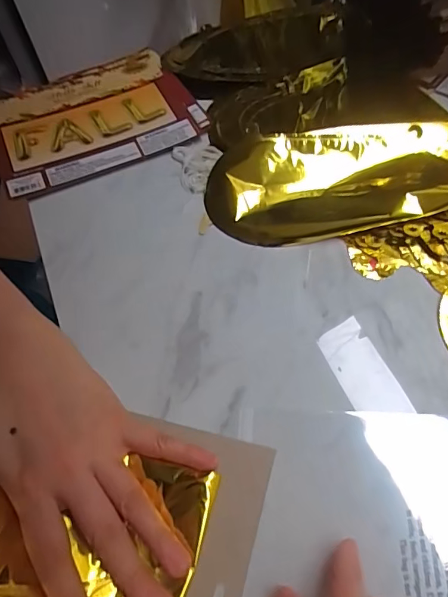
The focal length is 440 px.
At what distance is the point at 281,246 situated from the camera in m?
0.39

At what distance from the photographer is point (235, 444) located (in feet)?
0.97

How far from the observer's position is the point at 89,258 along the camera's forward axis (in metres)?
0.40

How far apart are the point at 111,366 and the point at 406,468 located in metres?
0.22

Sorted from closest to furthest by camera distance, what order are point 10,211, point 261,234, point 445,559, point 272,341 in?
point 445,559 < point 272,341 < point 261,234 < point 10,211

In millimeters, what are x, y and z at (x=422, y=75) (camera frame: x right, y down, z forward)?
(219, -246, 486)

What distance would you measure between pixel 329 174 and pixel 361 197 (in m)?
0.04

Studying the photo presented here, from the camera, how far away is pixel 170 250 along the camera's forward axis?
39.9 centimetres

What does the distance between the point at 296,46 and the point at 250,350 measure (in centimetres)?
43.9

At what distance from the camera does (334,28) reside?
562 mm

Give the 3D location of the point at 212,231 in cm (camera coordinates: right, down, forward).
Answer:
(-0.9, -6.0, 40.6)

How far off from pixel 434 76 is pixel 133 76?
0.34 metres

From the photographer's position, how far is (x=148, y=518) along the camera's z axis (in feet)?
0.86

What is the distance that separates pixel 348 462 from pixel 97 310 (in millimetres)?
222

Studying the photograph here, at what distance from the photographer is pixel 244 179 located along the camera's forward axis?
411 mm

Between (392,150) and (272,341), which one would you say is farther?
(392,150)

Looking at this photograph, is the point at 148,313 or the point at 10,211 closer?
the point at 148,313

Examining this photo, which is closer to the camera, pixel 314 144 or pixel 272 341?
pixel 272 341

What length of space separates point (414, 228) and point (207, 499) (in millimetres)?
269

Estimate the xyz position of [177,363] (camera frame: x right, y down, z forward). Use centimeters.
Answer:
(-3.4, 4.9, 33.5)

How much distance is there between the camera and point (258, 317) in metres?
0.35

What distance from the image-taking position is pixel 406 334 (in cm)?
32.8

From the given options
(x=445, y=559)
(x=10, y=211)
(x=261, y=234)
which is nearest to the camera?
(x=445, y=559)
